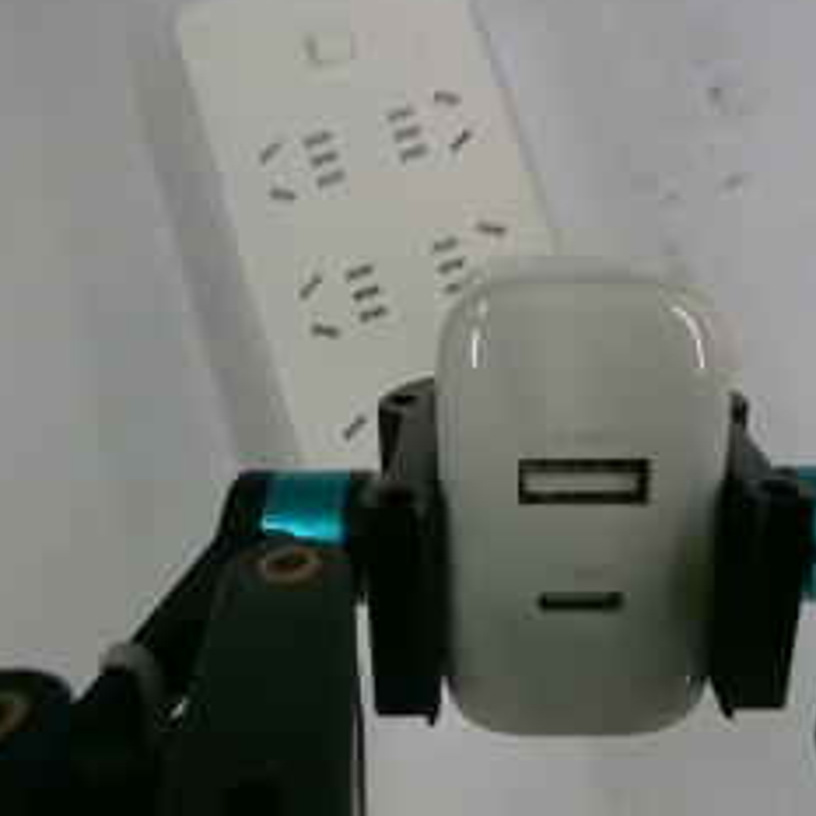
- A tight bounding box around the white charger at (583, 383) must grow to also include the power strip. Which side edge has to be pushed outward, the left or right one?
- Left
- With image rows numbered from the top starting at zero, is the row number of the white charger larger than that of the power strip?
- Yes
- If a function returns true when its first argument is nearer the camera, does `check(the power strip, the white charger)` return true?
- No
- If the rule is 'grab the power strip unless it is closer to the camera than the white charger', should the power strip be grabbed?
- Yes
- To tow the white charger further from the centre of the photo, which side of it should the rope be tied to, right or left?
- Right
